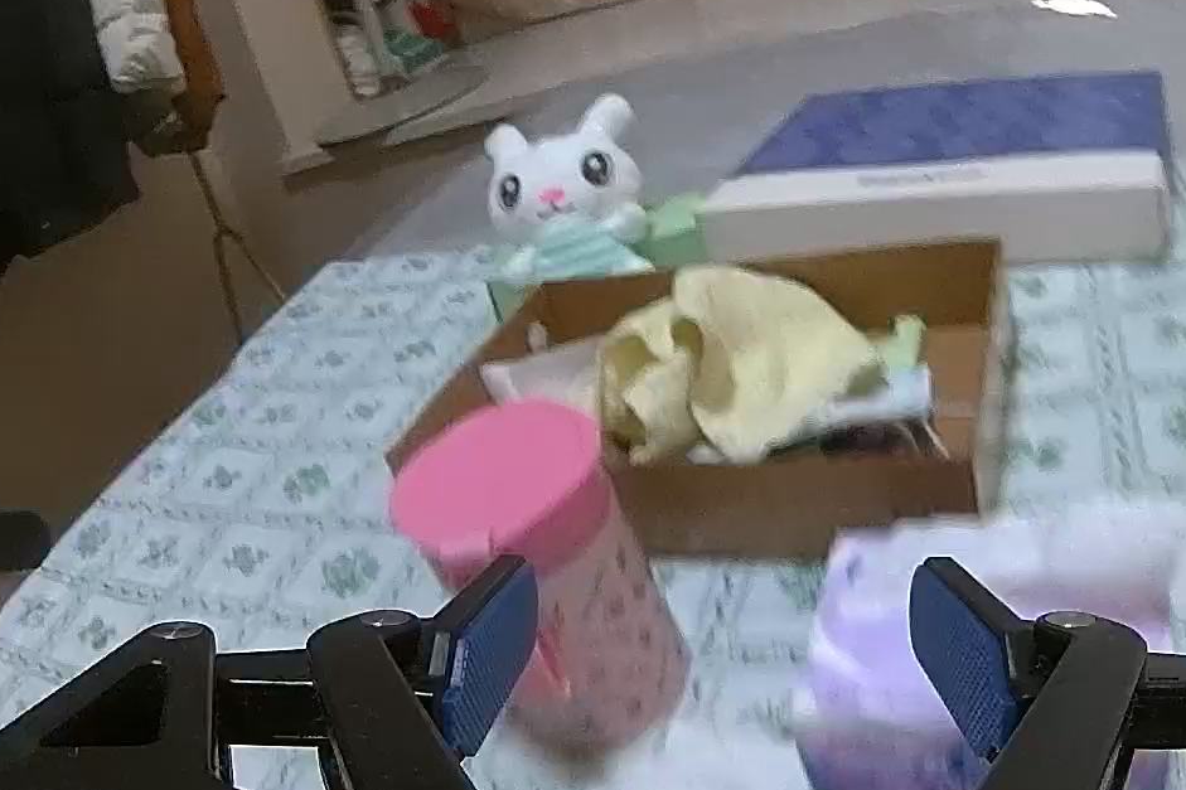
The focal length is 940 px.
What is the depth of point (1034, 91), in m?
0.80
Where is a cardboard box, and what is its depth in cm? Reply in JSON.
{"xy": [1044, 163], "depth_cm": 65.1}
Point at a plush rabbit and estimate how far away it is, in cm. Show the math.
Position in the image: (569, 180)
Opposite edges: (488, 201), (635, 164)
Span in pixels = sqrt((635 - 488)^2 + (201 - 164)^2) = 152 px
Physical span: about 12.2 cm
Distance = focal length * physical span / span in pixels = 940 * 12.2 / 152 = 75.4 cm
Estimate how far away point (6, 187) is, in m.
0.90
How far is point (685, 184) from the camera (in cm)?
96.2
